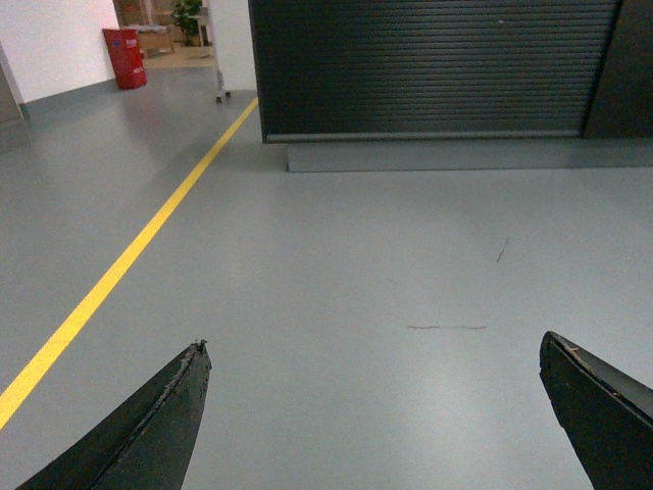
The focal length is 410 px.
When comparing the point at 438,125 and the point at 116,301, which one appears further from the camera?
the point at 438,125

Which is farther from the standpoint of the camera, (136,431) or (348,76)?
(348,76)

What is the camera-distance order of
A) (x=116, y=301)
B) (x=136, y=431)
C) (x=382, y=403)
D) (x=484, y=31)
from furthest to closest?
(x=484, y=31), (x=116, y=301), (x=382, y=403), (x=136, y=431)

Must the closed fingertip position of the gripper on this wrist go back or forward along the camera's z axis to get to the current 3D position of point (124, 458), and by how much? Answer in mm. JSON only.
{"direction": "back", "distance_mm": 34}

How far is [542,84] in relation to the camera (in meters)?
1.641

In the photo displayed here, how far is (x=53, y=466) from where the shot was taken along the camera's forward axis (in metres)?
0.064

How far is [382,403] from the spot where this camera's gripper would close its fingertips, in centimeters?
74.7

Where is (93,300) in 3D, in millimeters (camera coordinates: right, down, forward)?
(-637, 123, 1072)

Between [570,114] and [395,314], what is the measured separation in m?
1.310

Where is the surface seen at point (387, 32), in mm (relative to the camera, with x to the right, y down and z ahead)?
(196, -844, 1548)

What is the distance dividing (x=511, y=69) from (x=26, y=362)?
1836 millimetres

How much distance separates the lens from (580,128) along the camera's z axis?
1726 millimetres

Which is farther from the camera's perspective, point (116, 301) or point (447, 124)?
point (447, 124)

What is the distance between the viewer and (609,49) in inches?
61.75

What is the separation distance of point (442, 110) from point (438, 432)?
1347mm

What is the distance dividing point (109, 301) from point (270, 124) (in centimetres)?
99.1

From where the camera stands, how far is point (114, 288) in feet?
3.653

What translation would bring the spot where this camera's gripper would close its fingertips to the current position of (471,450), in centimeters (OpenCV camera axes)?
(22.9, 32.1, 60.8)

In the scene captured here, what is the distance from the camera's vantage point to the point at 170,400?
0.260 ft

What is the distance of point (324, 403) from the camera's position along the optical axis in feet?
2.607

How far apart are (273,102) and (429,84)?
2.073ft

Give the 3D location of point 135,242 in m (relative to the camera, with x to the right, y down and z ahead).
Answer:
(-0.654, -0.038, 1.335)

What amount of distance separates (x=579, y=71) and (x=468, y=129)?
0.466m

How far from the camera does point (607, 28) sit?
1544 mm

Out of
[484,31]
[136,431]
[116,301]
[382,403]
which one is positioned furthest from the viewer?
[484,31]

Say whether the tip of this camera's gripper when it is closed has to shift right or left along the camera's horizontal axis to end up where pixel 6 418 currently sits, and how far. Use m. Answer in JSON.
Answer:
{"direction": "left", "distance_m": 0.641}

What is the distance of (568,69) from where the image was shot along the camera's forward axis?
5.299 feet
